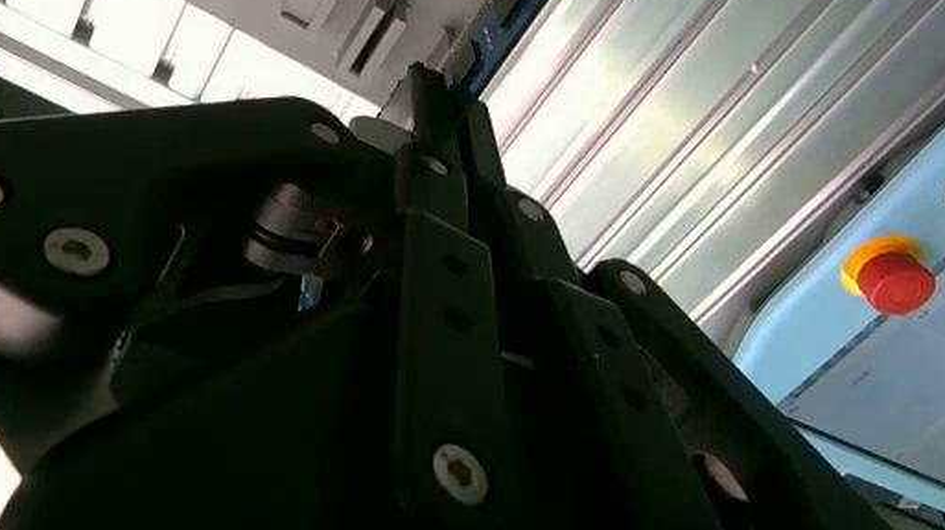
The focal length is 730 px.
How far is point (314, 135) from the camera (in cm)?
11.6
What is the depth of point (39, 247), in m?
0.072
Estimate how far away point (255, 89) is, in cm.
35.0
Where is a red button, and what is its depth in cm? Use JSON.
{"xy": [898, 284], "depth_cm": 32.8}
